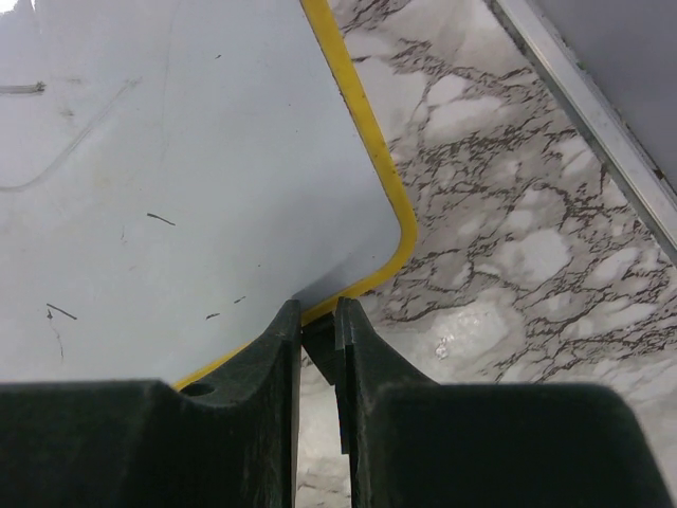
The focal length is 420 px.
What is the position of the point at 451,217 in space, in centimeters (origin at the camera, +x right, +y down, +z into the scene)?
(4.7, -1.6, 17.7)

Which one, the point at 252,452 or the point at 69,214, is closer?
the point at 252,452

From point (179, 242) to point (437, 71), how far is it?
125 millimetres

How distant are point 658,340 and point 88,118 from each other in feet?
0.809

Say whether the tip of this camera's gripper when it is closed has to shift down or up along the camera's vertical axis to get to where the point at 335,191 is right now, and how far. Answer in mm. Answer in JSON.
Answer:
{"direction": "up", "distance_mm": 40}

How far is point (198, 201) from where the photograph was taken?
0.493ft

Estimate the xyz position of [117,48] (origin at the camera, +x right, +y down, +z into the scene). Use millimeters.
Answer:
(-75, -70, 139)

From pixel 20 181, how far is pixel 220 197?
0.078 m

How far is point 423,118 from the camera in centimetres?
17.4

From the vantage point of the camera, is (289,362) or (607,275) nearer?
(289,362)

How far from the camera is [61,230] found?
0.530 feet

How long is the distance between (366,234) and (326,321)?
3.7 cm

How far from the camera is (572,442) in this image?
0.103 feet

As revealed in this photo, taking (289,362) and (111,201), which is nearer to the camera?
(289,362)

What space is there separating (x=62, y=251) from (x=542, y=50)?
224 mm

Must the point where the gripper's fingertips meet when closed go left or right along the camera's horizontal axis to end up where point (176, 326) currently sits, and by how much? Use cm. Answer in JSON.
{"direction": "left", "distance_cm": 6.1}

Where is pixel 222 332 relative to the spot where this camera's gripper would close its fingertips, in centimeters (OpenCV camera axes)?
(-4.2, 1.3, 2.2)

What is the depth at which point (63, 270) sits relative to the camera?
0.166 metres

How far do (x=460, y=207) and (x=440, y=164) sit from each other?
2.0cm

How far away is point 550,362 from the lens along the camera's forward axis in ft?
0.595

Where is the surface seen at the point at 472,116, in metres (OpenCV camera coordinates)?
(0.055, -0.058, 0.173)

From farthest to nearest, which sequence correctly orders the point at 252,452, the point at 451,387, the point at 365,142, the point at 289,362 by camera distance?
1. the point at 365,142
2. the point at 289,362
3. the point at 252,452
4. the point at 451,387

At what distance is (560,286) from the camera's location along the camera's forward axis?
0.585ft

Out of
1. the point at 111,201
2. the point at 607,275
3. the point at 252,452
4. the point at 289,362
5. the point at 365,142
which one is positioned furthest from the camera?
the point at 607,275

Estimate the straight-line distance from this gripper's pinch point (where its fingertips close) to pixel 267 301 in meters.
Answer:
0.028

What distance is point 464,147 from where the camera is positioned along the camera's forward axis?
0.572ft

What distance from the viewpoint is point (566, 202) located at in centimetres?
17.5
